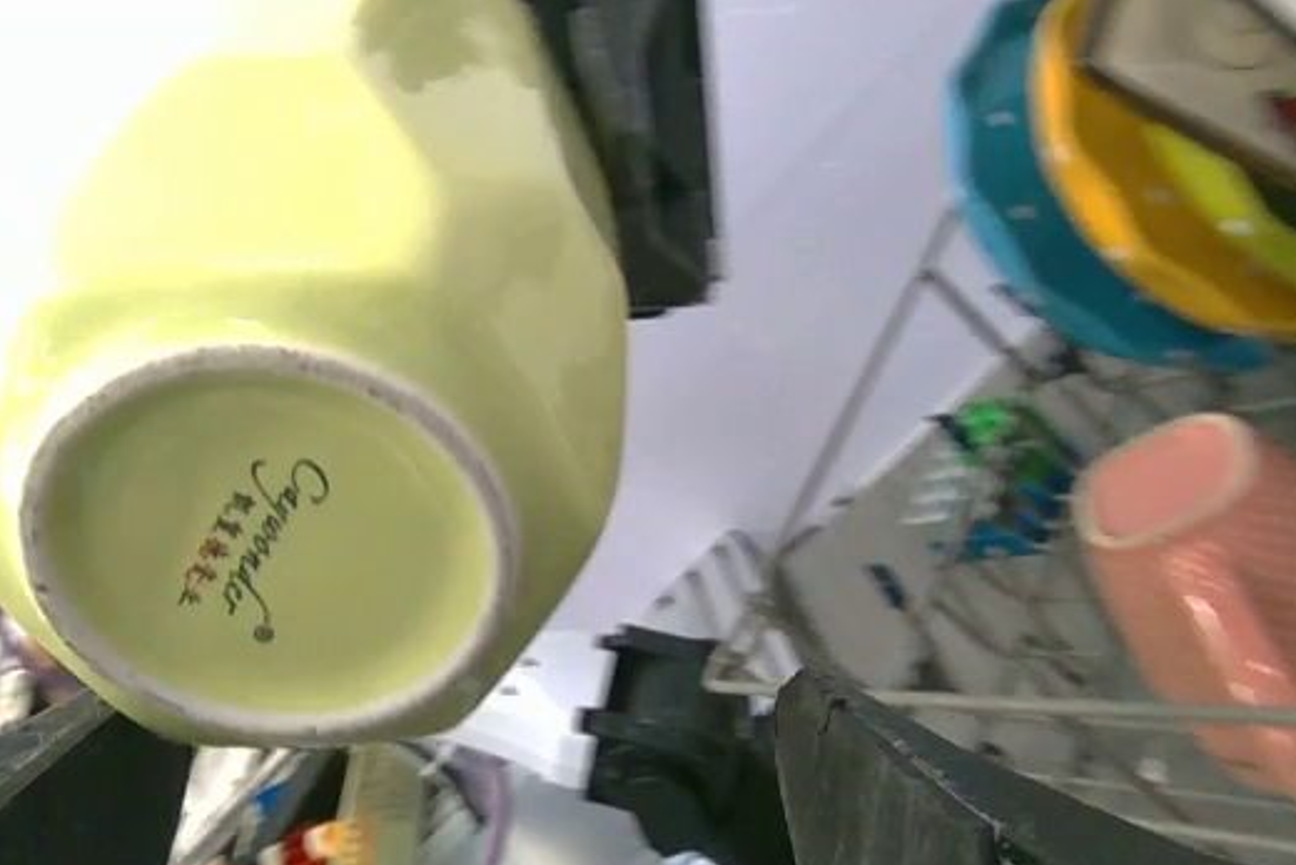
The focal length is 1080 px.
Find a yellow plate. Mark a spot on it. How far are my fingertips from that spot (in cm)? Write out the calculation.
Where the fingertips would meet: pixel (479, 681), depth ≈ 14.9 cm
Yellow plate: pixel (1145, 230), depth ≈ 39.2 cm
Ahead = object depth - fingertip depth = 39.2 - 14.9 = 24.3 cm
Right of the fingertips ≈ 23.9 cm
Down from the fingertips ≈ -13.8 cm
Straight-line distance = √(ahead² + right² + down²) = √(24.3² + 23.9² + (-13.8)²) = 36.8 cm
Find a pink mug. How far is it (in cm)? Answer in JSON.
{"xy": [1262, 592], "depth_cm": 29.8}
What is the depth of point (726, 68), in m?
0.670
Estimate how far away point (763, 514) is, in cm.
82.0
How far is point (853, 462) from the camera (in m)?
0.797
